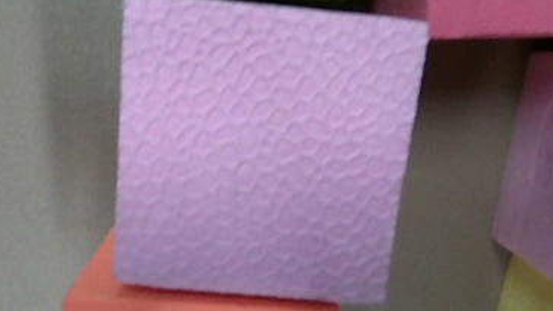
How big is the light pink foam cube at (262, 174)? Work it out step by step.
Real size ≈ 5.9 cm
Opposite edges: (253, 295), (277, 6)
Apparent size = sqrt((277 - 253)^2 + (295 - 6)^2) = 290 px
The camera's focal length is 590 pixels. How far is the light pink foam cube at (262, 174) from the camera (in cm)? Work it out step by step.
Distance from the camera = focal length * real size / apparent size = 590 * 5.9 / 290 = 12.0 cm
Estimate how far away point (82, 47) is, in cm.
17.4
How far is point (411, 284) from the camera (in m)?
0.192
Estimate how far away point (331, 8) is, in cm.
15.4
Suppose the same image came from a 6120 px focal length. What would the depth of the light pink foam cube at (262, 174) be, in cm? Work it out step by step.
Distance from the camera = focal length * real size / apparent size = 6120 * 5.9 / 290 = 124.5 cm
